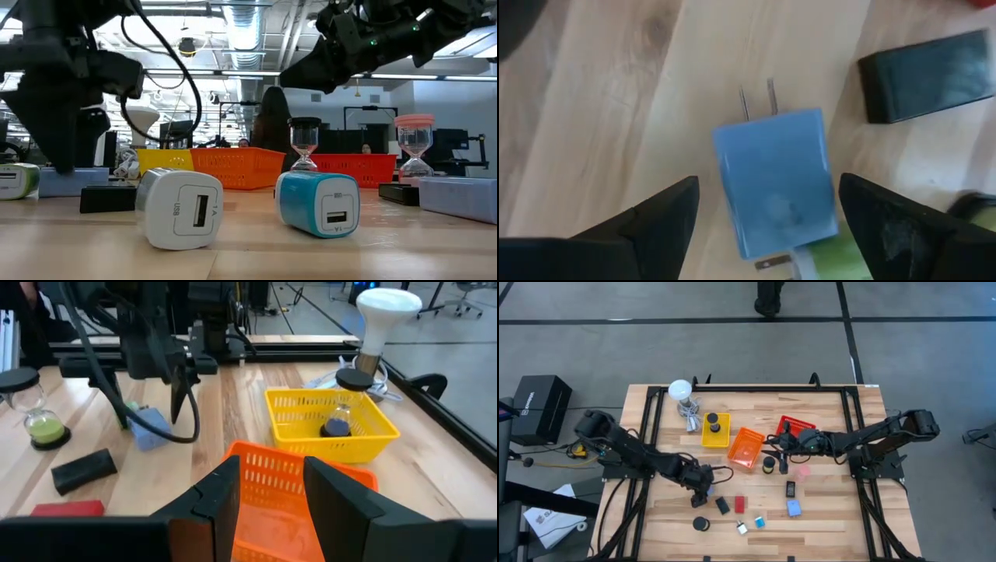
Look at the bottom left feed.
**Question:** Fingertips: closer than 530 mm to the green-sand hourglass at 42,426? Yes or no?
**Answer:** yes

